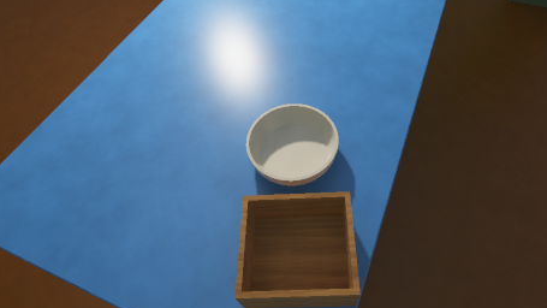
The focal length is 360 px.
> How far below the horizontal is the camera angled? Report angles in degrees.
~57°
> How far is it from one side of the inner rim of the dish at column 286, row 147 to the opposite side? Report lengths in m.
~0.14 m
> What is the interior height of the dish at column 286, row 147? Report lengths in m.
~0.04 m
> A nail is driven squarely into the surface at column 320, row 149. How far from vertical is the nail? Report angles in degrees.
~0°
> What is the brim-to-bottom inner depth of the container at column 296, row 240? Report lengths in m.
~0.06 m
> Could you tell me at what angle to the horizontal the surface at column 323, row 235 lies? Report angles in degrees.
~0°
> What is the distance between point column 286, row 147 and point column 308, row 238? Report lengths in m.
~0.16 m
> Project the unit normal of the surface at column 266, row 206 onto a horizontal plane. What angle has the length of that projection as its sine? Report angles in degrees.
~90°
